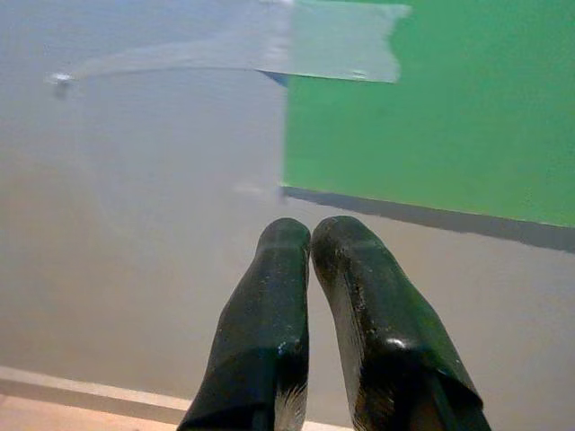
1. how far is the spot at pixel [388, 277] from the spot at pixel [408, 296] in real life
0.5 centimeters
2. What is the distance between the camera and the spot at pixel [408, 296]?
6.4 centimeters
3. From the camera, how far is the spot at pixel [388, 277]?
6.7 centimeters
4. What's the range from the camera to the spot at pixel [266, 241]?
8.2 centimeters
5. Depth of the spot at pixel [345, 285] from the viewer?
7.1 centimeters
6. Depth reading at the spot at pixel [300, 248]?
8.0 centimeters
